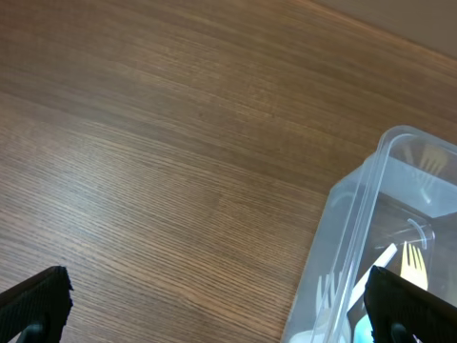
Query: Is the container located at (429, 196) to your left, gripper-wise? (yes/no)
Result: no
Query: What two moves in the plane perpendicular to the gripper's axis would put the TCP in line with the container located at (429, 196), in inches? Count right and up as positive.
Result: 7.4, -2.6
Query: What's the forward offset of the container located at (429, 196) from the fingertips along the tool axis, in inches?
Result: 6.5
